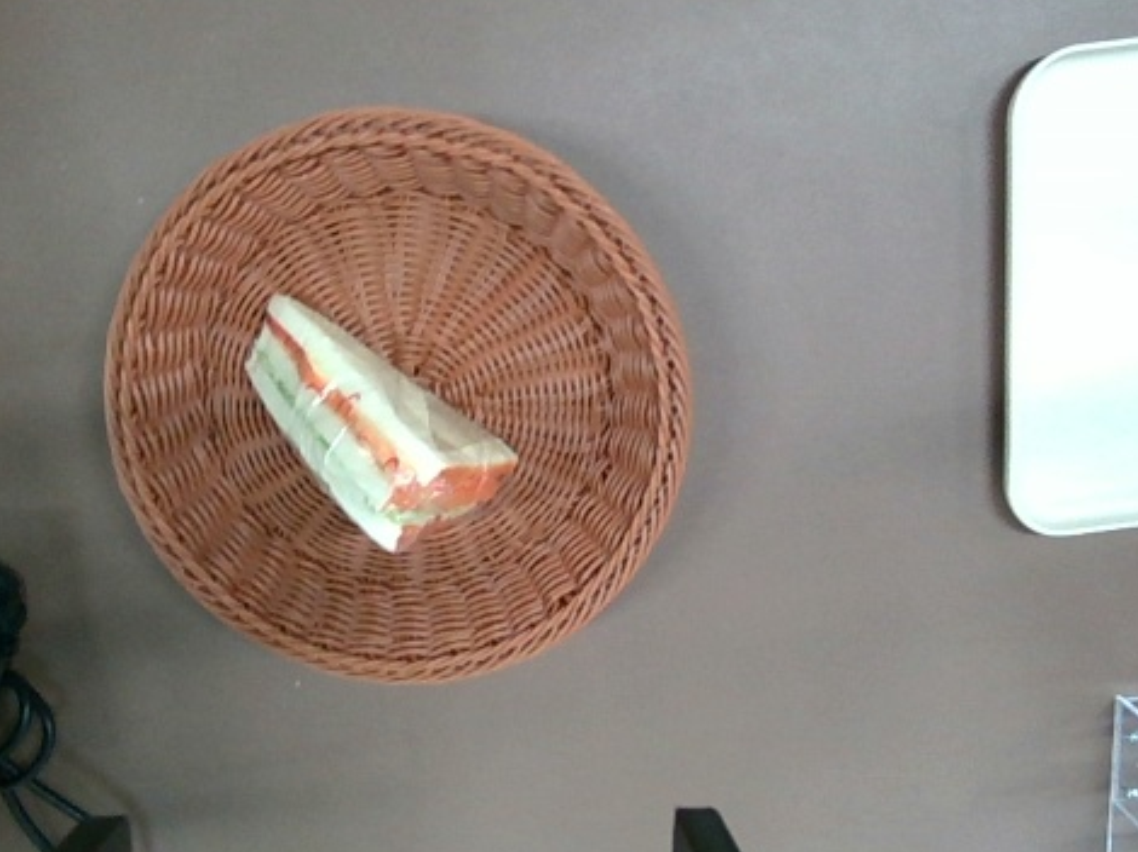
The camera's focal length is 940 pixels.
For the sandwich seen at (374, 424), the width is 7cm.
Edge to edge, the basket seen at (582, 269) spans 30cm.
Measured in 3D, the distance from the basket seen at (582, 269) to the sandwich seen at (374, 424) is 13cm.
